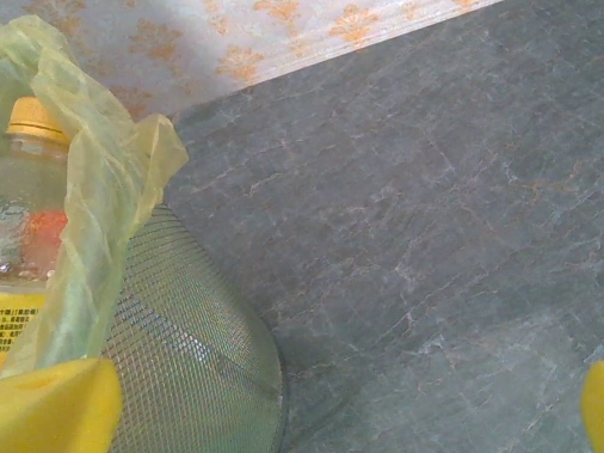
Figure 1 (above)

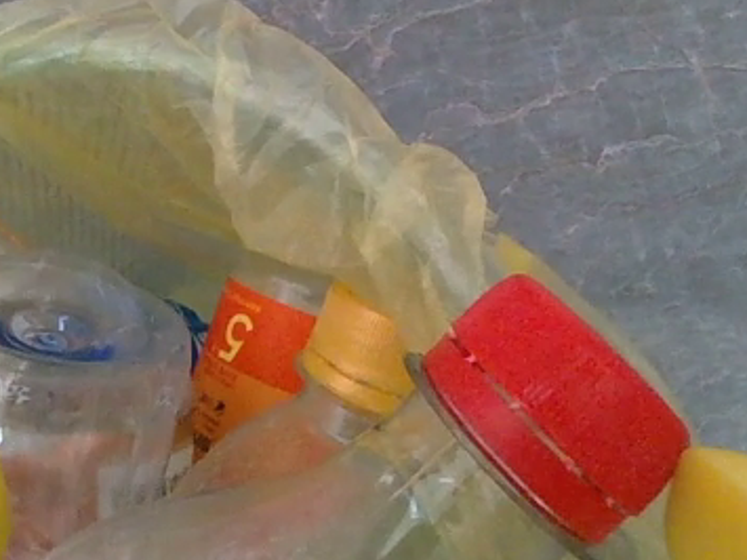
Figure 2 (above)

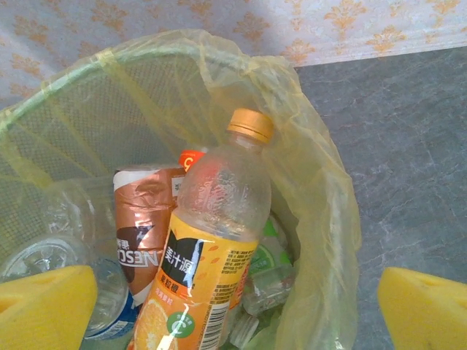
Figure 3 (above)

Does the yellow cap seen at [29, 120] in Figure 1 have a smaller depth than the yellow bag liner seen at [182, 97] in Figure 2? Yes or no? No
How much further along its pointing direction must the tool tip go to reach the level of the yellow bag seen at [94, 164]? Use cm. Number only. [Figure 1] 7.4
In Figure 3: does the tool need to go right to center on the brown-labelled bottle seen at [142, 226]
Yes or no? No
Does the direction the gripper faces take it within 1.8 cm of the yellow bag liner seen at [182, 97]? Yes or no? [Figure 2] No
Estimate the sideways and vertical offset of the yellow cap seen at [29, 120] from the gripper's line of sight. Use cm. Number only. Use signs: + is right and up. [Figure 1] (-14.2, 1.7)
